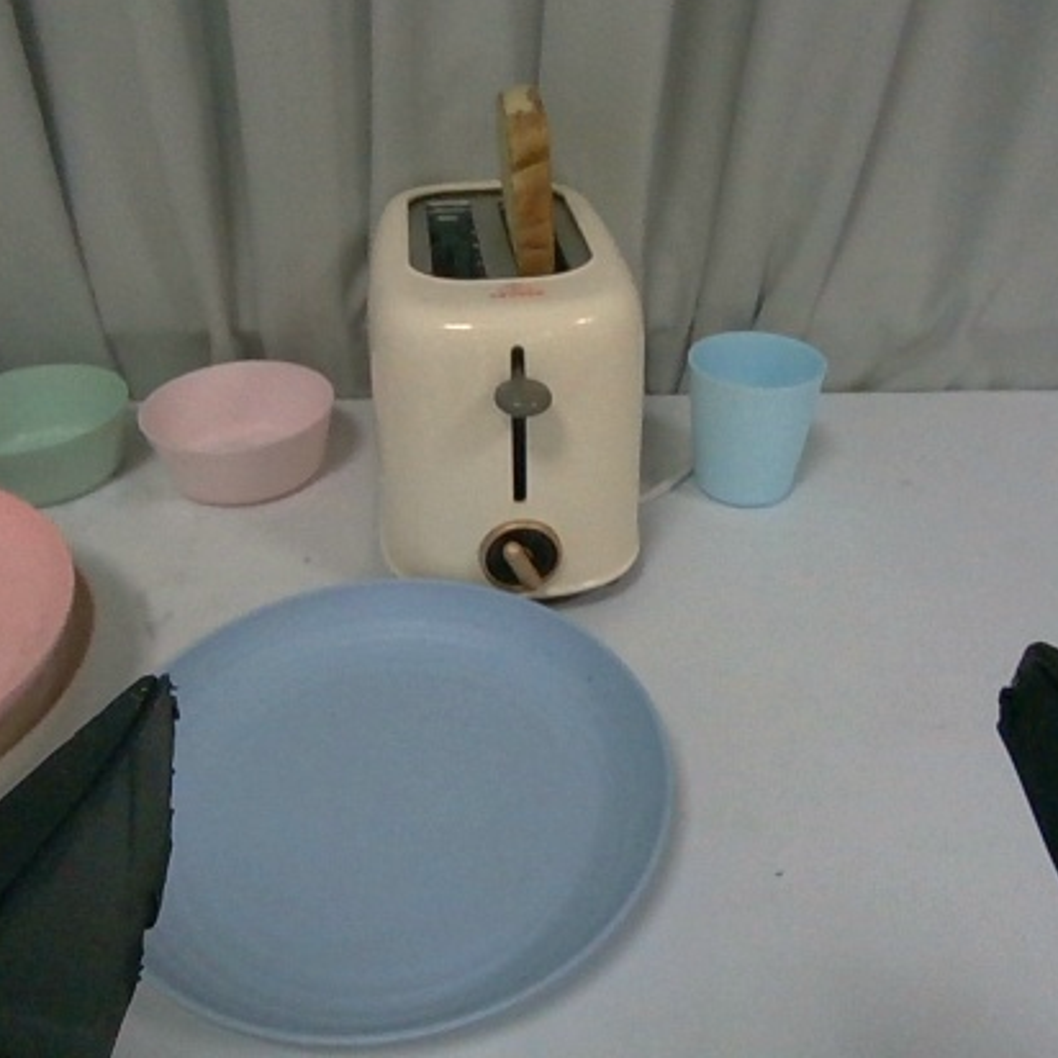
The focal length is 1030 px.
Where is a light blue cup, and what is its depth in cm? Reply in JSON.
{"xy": [758, 417], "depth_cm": 56.0}
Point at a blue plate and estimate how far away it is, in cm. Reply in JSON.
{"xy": [399, 787], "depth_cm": 41.8}
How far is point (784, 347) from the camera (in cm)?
60.2
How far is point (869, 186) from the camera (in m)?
0.619
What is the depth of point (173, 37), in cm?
56.2
